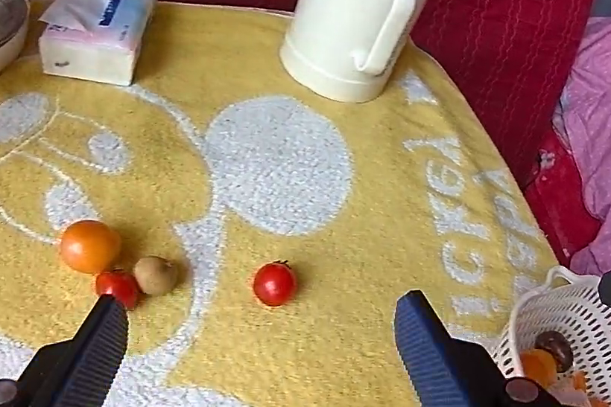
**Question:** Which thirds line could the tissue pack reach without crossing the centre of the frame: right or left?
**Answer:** Left

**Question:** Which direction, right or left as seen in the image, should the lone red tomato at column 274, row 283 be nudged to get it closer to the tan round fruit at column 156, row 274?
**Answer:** Left

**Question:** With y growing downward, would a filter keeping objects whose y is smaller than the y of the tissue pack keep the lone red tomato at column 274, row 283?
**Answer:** No

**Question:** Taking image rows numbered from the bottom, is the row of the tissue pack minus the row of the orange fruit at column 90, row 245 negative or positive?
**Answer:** Positive

